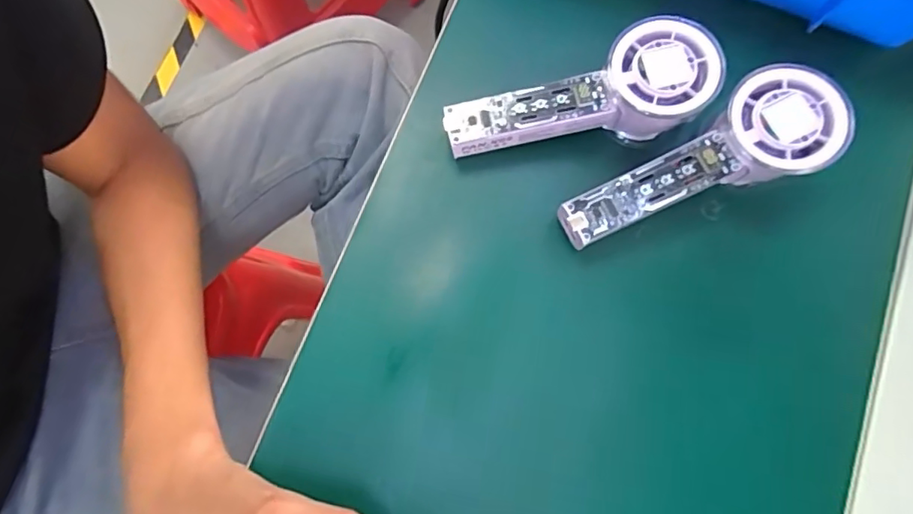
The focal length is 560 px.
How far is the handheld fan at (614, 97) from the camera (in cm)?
33.3
